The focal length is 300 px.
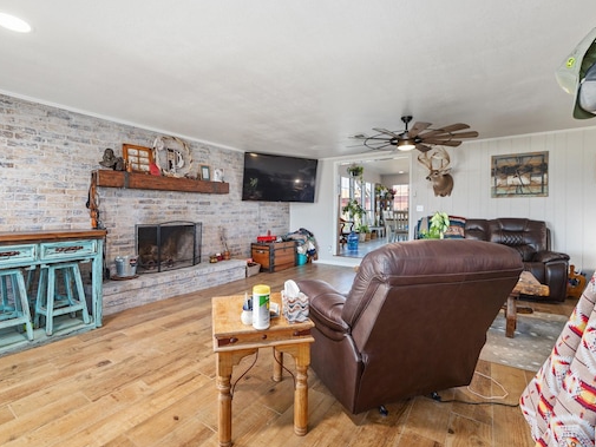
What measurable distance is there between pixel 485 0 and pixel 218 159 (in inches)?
170

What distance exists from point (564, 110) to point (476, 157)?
1.60 meters

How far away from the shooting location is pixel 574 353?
0.80 meters

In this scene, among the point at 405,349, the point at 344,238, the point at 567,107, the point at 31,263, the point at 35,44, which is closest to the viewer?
the point at 405,349

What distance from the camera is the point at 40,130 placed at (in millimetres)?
3019

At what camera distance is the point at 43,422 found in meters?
1.64

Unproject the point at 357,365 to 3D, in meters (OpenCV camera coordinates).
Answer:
(0.29, 0.71, 1.53)

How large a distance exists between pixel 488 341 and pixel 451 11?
271 centimetres

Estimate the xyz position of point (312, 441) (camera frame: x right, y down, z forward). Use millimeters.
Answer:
(67, 1120, 1574)

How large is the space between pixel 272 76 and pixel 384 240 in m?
8.95

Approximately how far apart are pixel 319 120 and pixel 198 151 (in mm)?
2174

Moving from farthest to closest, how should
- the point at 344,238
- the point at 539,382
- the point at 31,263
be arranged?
1. the point at 344,238
2. the point at 31,263
3. the point at 539,382

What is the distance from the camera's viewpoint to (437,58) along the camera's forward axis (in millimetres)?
2281

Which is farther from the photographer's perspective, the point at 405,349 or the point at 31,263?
the point at 31,263

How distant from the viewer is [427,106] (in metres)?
3.33

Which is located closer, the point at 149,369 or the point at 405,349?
the point at 405,349

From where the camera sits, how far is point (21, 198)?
2.92 meters

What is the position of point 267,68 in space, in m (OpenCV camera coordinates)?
(-0.26, -1.29, 2.41)

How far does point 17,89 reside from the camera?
107 inches

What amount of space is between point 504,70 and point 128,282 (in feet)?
14.3

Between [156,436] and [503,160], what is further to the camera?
[503,160]

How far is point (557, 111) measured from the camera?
11.9 feet

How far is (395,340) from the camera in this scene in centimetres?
151
